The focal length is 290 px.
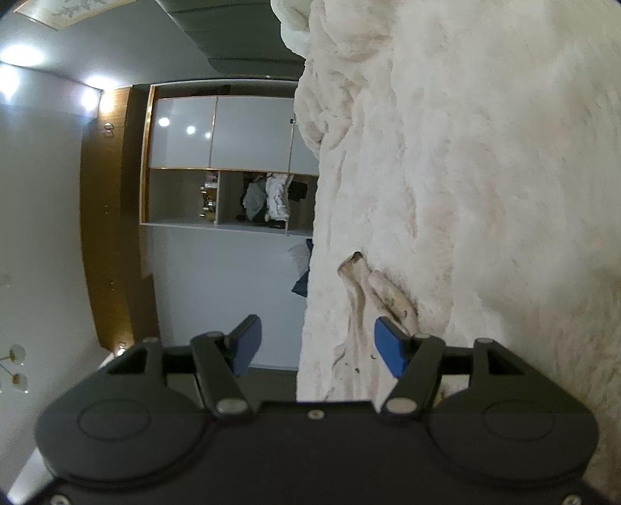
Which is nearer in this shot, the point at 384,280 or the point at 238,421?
the point at 238,421

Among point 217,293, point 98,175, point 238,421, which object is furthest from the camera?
point 217,293

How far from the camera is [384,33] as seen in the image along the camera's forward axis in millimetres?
322

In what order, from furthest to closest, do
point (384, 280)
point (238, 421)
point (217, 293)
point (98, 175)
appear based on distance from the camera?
1. point (217, 293)
2. point (98, 175)
3. point (384, 280)
4. point (238, 421)

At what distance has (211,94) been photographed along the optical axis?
221.3 centimetres

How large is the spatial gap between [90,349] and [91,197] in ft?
5.701

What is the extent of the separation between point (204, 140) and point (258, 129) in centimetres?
51.6

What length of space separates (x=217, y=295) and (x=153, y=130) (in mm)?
1862

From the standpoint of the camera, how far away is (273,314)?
10.049 feet

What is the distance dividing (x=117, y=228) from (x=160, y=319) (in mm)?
1308

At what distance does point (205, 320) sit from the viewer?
3.113 meters

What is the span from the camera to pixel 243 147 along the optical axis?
7.665 ft

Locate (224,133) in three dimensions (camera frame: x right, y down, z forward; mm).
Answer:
(-827, -1157, 2295)

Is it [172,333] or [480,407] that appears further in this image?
[172,333]

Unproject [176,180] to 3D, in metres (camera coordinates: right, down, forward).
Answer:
(-1.439, -0.857, 2.625)

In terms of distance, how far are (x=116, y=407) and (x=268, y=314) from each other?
3096 millimetres

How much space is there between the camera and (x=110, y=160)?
7.021ft

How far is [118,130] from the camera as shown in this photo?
2.056 meters

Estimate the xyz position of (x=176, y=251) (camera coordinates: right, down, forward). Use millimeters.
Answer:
(-1528, -140, 2882)

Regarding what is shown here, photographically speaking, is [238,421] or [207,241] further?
[207,241]

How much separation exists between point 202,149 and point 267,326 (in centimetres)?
194.8

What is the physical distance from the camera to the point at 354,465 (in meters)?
0.042

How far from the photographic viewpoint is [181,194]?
2677mm
